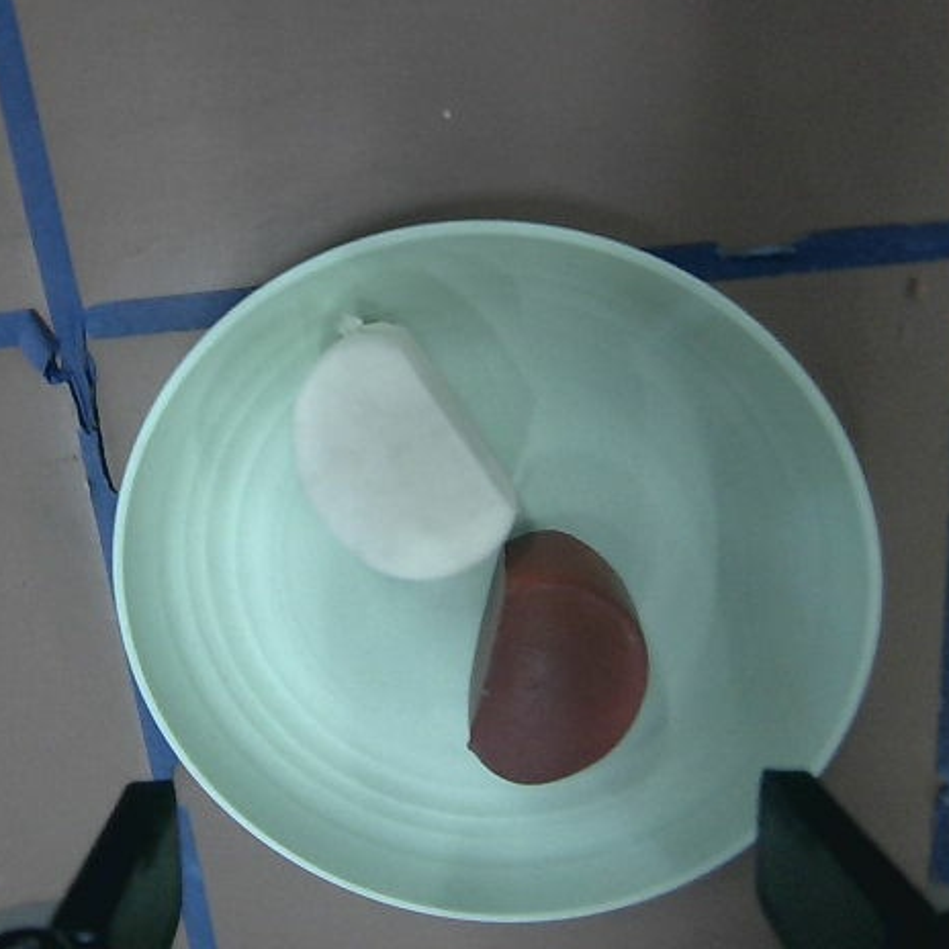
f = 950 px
forward gap from the gripper tips along the tool axis to the plate at pixel x=710, y=479:
4 inches
forward gap from the gripper tips along the tool axis to the white bun at pixel x=397, y=475:
3 inches
forward gap from the gripper tips along the tool axis to the brown bun at pixel x=559, y=655:
3 inches
the white bun at pixel x=397, y=475 height off gripper centerline, wrist view:
Up: 2 inches
finger alignment to the plate at pixel x=710, y=479:
Right: 3 inches, up: 2 inches
sideways alignment to the brown bun at pixel x=559, y=655:
Right: 1 inch
